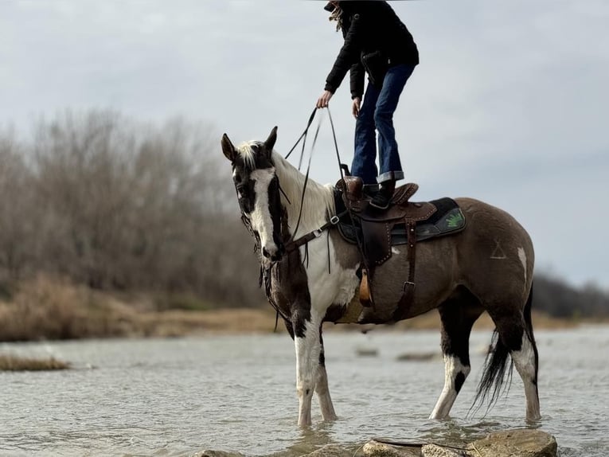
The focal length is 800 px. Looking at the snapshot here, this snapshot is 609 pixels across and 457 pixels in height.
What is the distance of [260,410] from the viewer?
32.5 ft

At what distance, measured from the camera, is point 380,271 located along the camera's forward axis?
795cm

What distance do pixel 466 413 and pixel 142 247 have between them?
166ft

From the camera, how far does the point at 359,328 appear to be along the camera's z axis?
47.9 meters

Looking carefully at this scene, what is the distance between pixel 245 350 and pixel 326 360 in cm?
518

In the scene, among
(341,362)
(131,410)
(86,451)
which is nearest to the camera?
(86,451)

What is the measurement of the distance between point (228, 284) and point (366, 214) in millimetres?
54006

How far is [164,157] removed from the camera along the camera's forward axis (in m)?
60.7

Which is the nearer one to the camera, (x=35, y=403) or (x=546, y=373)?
(x=35, y=403)

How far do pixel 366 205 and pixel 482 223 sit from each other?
1237mm

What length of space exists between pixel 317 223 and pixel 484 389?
106 inches

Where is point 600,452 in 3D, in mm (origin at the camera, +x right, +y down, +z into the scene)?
(2613, 1977, 7096)

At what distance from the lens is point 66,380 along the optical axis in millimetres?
13408

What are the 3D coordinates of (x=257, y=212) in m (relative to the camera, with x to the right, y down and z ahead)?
(-0.44, -0.15, 7.49)

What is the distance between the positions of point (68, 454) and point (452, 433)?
141 inches

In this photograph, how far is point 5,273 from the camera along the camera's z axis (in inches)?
1816

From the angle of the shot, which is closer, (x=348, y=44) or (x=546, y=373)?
(x=348, y=44)

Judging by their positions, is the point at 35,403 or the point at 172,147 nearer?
the point at 35,403

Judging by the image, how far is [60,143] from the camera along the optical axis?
5723cm

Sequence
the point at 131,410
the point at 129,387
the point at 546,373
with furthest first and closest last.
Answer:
1. the point at 546,373
2. the point at 129,387
3. the point at 131,410

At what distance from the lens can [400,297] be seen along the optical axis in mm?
7988

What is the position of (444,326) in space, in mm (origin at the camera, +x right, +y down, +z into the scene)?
(1538, 1079, 8827)

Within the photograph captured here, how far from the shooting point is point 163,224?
2339 inches
